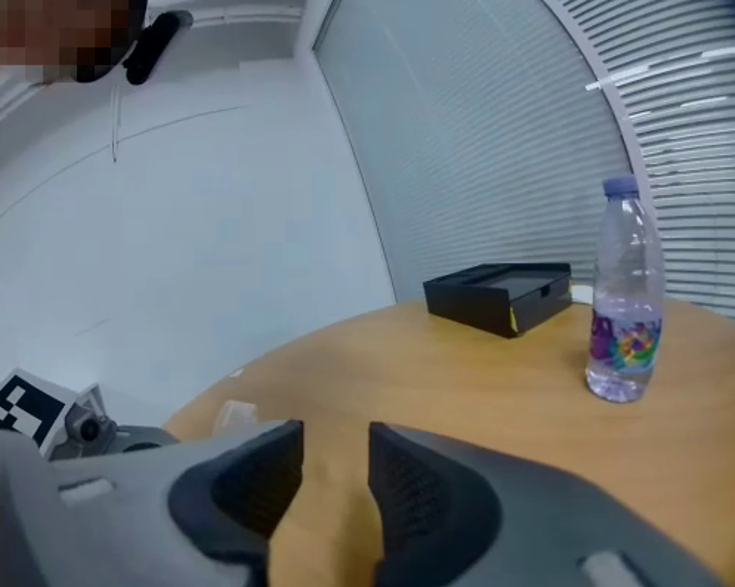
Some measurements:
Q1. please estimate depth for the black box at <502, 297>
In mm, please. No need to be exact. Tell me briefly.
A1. Roughly 327 mm.

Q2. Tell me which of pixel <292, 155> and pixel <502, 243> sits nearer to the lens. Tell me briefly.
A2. Pixel <502, 243>.

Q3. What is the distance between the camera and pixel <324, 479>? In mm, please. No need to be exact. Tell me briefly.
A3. Close to 156 mm.

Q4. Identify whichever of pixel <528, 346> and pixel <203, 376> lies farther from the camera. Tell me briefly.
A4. That's pixel <203, 376>.

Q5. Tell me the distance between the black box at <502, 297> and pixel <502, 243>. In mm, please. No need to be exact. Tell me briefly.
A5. Looks like 452 mm.

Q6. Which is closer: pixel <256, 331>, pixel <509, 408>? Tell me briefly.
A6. It's pixel <509, 408>.

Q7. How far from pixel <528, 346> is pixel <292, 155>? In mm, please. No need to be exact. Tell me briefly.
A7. Around 1335 mm, point to point.

